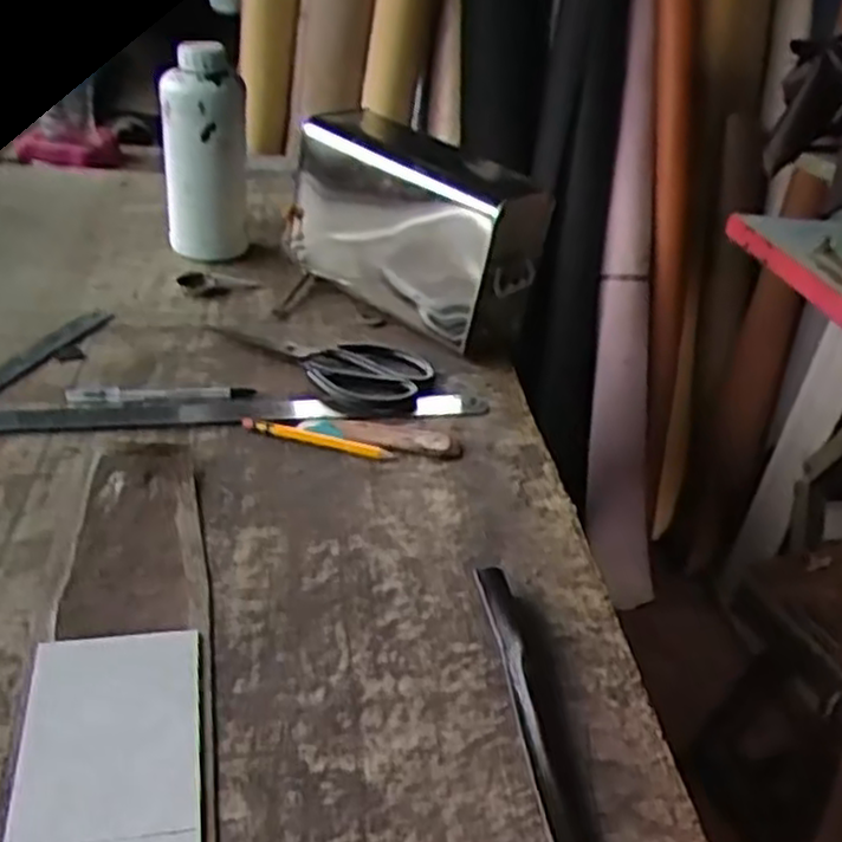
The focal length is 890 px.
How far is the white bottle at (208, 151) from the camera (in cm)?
92.7
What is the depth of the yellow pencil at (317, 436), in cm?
69.3
